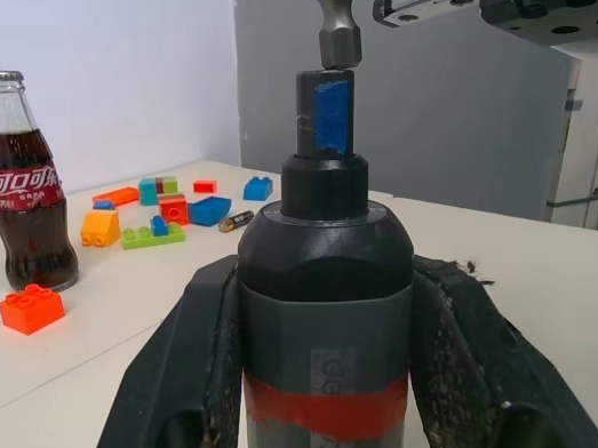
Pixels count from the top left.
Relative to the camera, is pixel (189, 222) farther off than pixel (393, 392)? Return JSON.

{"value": true}

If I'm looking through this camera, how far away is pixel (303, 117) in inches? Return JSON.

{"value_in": 3}

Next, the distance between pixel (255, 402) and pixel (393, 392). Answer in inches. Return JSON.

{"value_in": 1}

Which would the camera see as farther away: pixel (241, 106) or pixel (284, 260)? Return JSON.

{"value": "pixel (241, 106)"}

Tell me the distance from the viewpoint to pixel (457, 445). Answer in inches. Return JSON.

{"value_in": 3}

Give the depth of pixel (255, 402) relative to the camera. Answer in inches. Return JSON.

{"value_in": 3}

